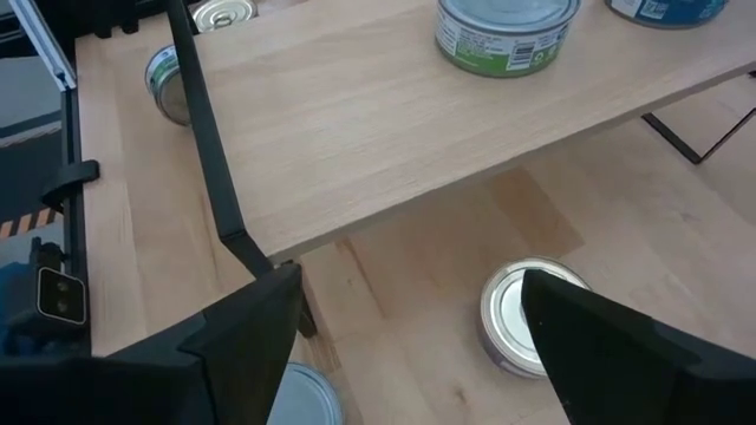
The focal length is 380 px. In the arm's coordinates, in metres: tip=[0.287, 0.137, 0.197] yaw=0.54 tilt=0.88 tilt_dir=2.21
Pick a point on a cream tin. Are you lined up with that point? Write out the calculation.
Cream tin: pixel (508, 312)
Where the gripper would land if it went straight down: (427, 373)
Offset right in the picture ~ 0.060 m
Offset up in the picture ~ 0.036 m
Picture right, in the arm's axes = (cos(yaw), sin(yaw)) = (cos(0.54), sin(0.54)) = (0.858, 0.514)
Picture up, in the arm's axes = (-sin(yaw), cos(yaw)) = (-0.514, 0.858)
Move = offset right * picture right + offset up * picture up = 0.060 * (0.858, 0.514) + 0.036 * (-0.514, 0.858) = (0.033, 0.062) m
New position = tip + move = (0.287, 0.137) + (0.033, 0.062) = (0.320, 0.199) m
Length of the move = sqrt(0.033**2 + 0.062**2) = 0.070 m
Lined up (within 0.02 m)? 0.070 >= 0.02, so no
